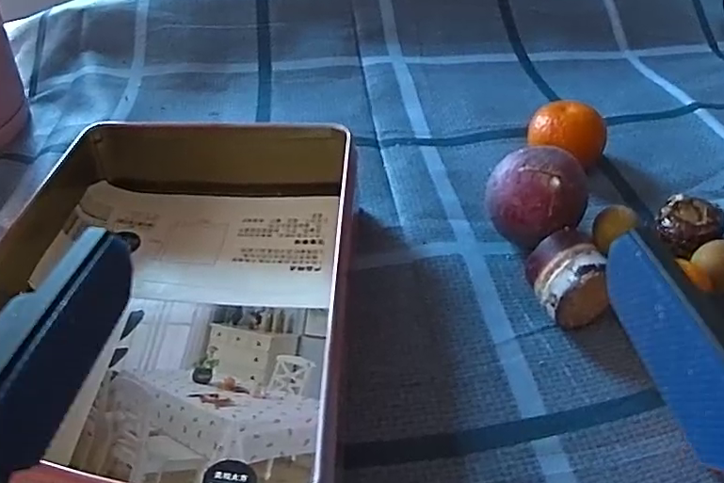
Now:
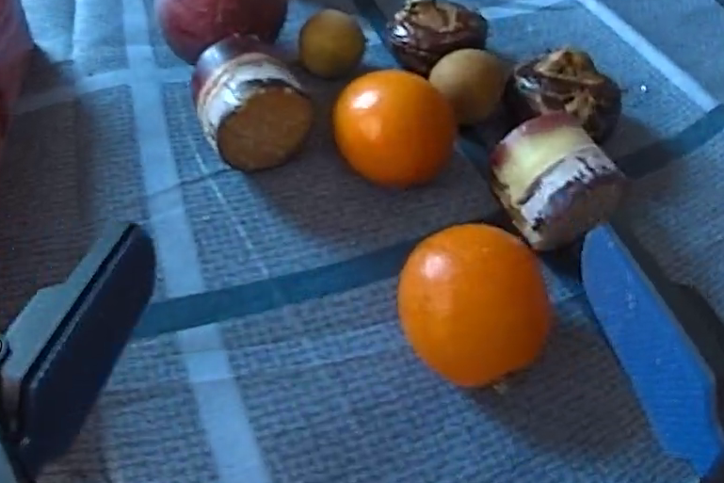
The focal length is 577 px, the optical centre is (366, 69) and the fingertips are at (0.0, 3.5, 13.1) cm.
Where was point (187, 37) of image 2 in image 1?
[521, 224]
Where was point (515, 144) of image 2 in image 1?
out of view
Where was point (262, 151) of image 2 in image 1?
[581, 314]
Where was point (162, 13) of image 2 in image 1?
[496, 202]
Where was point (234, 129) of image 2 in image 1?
[572, 300]
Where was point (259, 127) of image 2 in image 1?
[587, 298]
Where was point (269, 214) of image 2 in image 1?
[585, 360]
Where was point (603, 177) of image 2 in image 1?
out of view
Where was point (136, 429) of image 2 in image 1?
out of view
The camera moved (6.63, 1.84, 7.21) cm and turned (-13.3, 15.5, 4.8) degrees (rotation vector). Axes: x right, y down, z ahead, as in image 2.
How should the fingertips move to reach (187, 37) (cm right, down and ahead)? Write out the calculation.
Match in image 1: (521, 224)
Lens distortion: too large to triangulate
Estimated depth ≈ 19.9 cm
Right of the camera ≈ -6.4 cm
Down from the camera ≈ -1.1 cm
Offset = (right, down, depth) − fingertips = (-6.4, -1.1, 19.9) − (0.0, 3.5, 13.1) = (-6.4, -4.6, 6.8) cm
Between the fingers? no
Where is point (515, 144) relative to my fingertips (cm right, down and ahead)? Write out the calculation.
Match in image 1: out of view, so can't triangulate
Estimated depth ≈ 16.2 cm
Right of the camera = (x − centre x) × depth ÷ focal length = (515 − 366) × 16.2 ÷ 577 = 4.2 cm
Down from the camera = (y − centre y) × depth ÷ focal length = (144 − 69) × 16.2 ÷ 577 = 2.1 cm
Offset = (right, down, depth) − fingertips = (4.2, 2.1, 16.2) − (0.0, 3.5, 13.1) = (4.2, -1.4, 3.1) cm
Between the fingers? no
